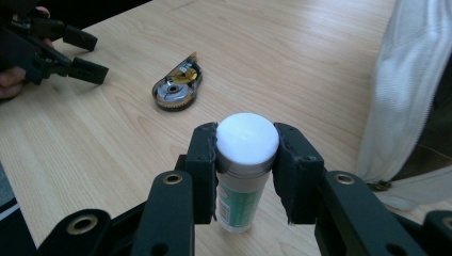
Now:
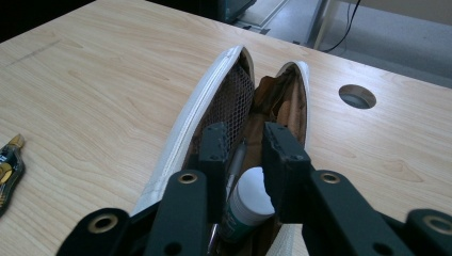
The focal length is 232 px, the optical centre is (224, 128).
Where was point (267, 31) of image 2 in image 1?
hidden
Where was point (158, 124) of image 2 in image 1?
[308, 59]
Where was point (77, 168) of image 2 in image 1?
[243, 81]
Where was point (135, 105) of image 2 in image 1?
[284, 44]
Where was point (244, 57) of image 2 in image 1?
out of view
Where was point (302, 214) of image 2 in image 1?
on the gripper
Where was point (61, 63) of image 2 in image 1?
[211, 11]
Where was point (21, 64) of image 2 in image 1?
[180, 10]
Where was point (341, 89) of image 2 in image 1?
out of view
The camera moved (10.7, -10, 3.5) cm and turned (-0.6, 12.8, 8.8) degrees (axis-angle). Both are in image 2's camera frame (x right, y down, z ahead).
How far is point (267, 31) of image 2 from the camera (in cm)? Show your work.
Match in image 1: hidden, so can't triangulate
Estimated depth ≈ 164.1 cm
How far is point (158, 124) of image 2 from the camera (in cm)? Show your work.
Match in image 1: (308, 59)
Lens distortion: small
Corrected for the turn = (308, 59) rotated by (0.6, -12.8, -8.8) degrees = (242, 52)
Parallax in x = 242 - 158 = 84 px
Pixels from centre = 242 - 224 = 18 px
Depth = (focal length · move right - pixels from centre · move ahead) / parallax = (232 · 10.7 - 18 · 3.5) / 84 = (2482.4 - 63) / 84 = 2419.4 / 84 = 28.8 cm
